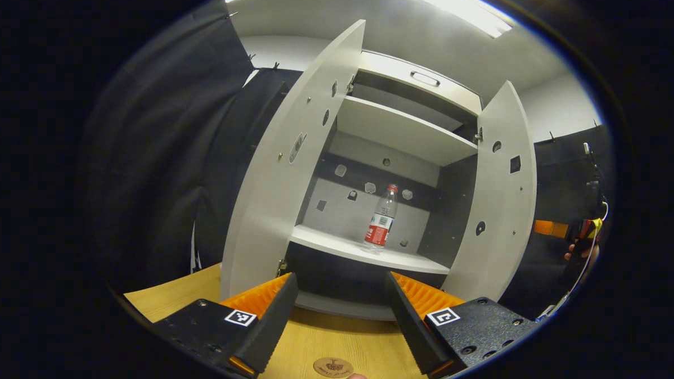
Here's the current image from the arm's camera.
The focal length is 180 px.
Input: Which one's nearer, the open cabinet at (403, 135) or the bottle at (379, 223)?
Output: I'd say the bottle.
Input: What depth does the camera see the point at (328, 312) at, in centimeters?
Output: 39.3 cm from the camera.
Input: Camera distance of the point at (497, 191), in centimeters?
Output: 32.1 cm from the camera.
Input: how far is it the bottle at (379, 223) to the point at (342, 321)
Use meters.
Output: Looks like 0.445 m.
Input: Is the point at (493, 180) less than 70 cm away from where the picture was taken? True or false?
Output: True.
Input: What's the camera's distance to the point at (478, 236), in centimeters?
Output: I'd say 34.2 cm.
